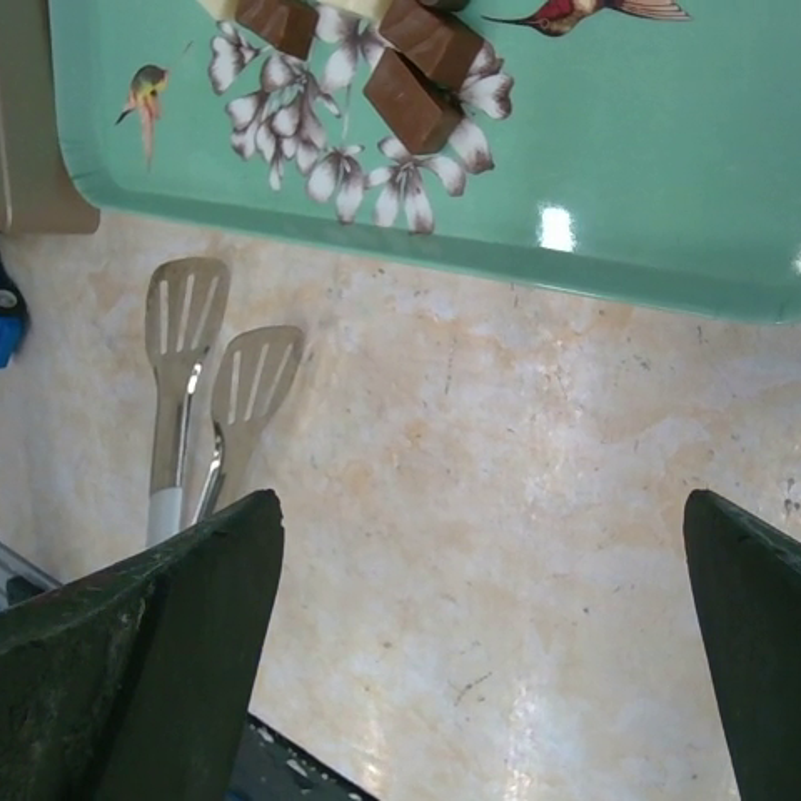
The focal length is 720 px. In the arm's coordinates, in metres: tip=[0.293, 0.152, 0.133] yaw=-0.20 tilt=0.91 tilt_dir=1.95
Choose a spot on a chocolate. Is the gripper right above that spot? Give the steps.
Chocolate: at (421, 115)
Going straight down, the gripper lands at: (690, 423)
Offset right in the image ~ -0.095 m
Offset up in the image ~ 0.107 m
Image right, in the arm's axes = (cos(yaw), sin(yaw)) = (cos(-0.20), sin(-0.20)) = (0.980, -0.199)
Image up, in the arm's axes = (-sin(yaw), cos(yaw)) = (0.199, 0.980)
Move = offset right * image right + offset up * image up = -0.095 * (0.980, -0.199) + 0.107 * (0.199, 0.980) = (-0.072, 0.124) m
Target = tip + move = (0.293, 0.152) + (-0.072, 0.124) = (0.221, 0.276) m
Distance to move = sqrt((-0.072)**2 + 0.124**2) = 0.143 m
Lined up (within 0.02 m)? 0.143 >= 0.02, so no
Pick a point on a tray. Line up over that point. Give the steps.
Tray: at (696, 162)
Going straight down, the gripper lands at: (690, 423)
Offset right in the image ~ 0.001 m
Offset up in the image ~ 0.085 m
Image right, in the arm's axes = (cos(yaw), sin(yaw)) = (cos(-0.20), sin(-0.20)) = (0.980, -0.199)
Image up, in the arm's axes = (-sin(yaw), cos(yaw)) = (0.199, 0.980)
Move = offset right * image right + offset up * image up = 0.001 * (0.980, -0.199) + 0.085 * (0.199, 0.980) = (0.018, 0.083) m
Target = tip + move = (0.293, 0.152) + (0.018, 0.083) = (0.311, 0.235) m
Distance to move = sqrt(0.018**2 + 0.083**2) = 0.085 m
Already lined up (within 0.02 m)? 0.085 >= 0.02, so no
